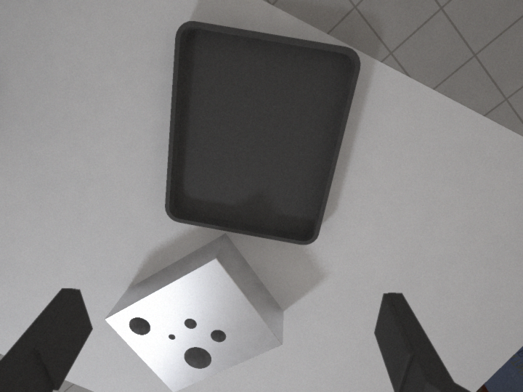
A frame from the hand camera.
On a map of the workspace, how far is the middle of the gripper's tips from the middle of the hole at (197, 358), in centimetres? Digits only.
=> 15.6
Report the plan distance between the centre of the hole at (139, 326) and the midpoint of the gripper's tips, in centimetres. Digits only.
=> 15.3
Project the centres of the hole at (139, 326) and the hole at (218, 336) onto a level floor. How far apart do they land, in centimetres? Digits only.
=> 6.3
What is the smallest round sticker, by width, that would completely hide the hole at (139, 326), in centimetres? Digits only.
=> 1.8
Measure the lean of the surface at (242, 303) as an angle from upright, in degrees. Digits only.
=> 90
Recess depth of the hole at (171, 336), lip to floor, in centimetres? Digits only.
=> 0.5
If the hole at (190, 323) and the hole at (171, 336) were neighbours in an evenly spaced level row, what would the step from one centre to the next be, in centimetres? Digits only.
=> 2.2
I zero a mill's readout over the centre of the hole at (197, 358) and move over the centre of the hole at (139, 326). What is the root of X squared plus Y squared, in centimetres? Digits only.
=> 5.4
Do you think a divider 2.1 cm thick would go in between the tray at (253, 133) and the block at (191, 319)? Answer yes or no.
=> No.
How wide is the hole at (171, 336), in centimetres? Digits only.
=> 0.6
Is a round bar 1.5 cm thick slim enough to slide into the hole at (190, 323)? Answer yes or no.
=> No.
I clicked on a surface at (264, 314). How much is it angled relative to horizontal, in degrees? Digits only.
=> 89
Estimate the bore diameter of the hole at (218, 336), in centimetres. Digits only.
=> 1.2
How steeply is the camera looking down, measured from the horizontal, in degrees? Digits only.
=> 69
